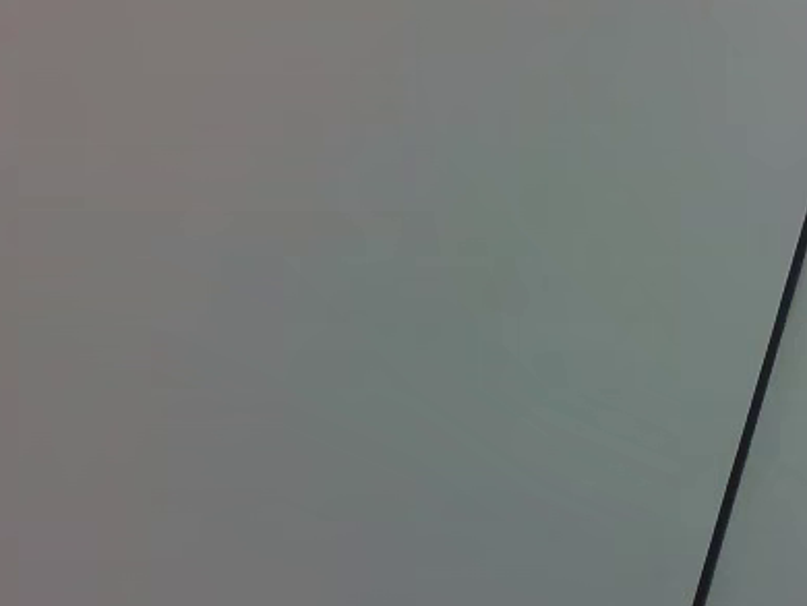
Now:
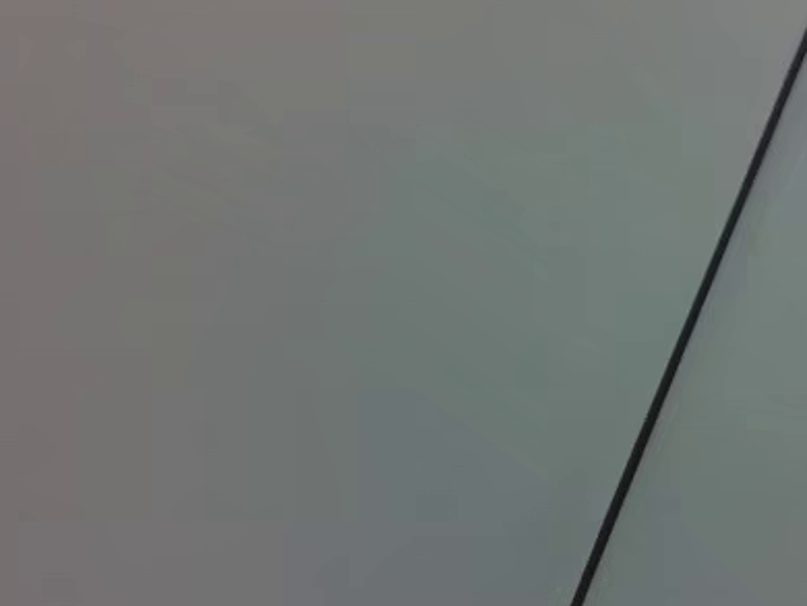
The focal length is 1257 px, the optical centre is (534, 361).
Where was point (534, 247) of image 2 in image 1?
[575, 395]
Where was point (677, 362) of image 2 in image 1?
[731, 503]
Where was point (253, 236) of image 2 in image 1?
[291, 409]
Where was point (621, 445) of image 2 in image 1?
[682, 595]
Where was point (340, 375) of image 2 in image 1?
[389, 545]
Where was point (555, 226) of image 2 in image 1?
[594, 372]
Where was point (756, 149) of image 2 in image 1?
[788, 277]
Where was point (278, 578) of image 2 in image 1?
out of view
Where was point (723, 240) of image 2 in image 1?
[765, 373]
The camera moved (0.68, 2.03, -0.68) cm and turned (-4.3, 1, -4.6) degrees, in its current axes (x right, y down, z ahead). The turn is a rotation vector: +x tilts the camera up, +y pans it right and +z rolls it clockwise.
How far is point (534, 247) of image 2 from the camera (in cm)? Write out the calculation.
In image 1: (575, 395)
Lens distortion: small
With the camera's turn undone = (575, 395) rotated by (4.3, -1, 4.6) degrees = (554, 303)
Disparity in y = 303 - 247 = 56 px
Pixels from centre = 303 - 361 = -58 px
Depth = (focal length × move down - pixels from centre × move ahead) / disparity = (1257 × 2.03 - (-58) × (-0.68)) / 56 = (2551.71 - 39.44) / 56 = 2512.27 / 56 = 44.9 cm
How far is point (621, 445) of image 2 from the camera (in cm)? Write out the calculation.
In image 1: (682, 595)
Lens distortion: small
With the camera's turn undone = (682, 595) rotated by (4.3, -1, 4.6) degrees = (643, 508)
Disparity in y = 508 - 445 = 63 px
Pixels from centre = 508 - 361 = 147 px
Depth = (focal length × move down - pixels from centre × move ahead) / disparity = (1257 × 2.03 - 147 × (-0.68)) / 63 = (2551.71 - (-99.96)) / 63 = 2651.67 / 63 = 42.1 cm
